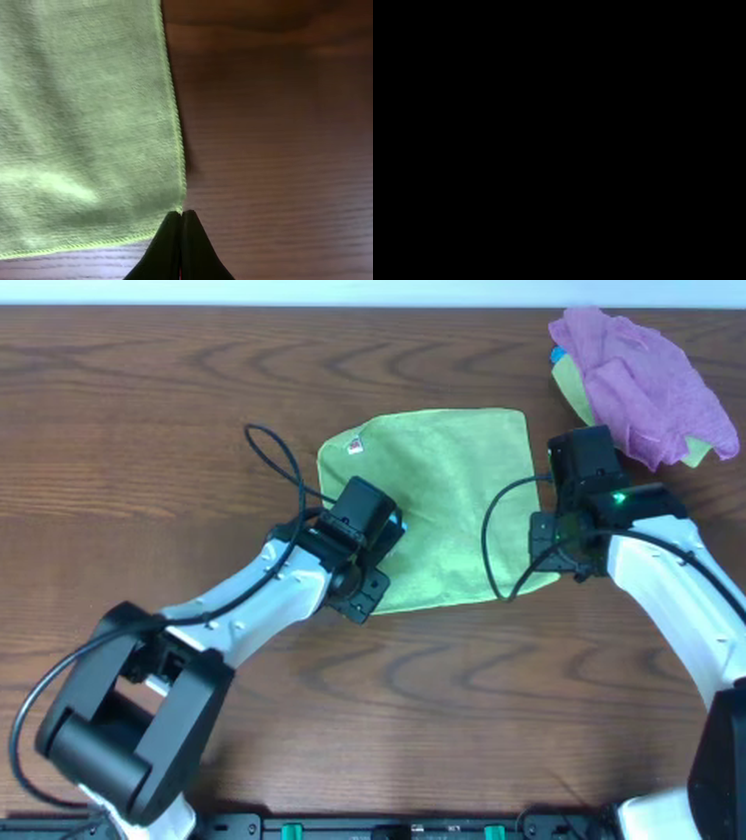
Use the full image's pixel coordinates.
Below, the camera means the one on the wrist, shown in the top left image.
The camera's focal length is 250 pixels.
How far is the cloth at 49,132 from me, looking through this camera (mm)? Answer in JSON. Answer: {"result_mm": 156}
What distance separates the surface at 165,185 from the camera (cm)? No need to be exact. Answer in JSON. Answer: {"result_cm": 17}
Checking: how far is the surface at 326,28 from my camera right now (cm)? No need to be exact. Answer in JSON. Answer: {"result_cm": 17}
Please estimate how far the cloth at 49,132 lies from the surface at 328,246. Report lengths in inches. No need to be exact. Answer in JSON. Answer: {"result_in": 8}
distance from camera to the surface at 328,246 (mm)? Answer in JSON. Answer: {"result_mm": 194}
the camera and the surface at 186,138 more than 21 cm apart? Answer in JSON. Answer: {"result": false}
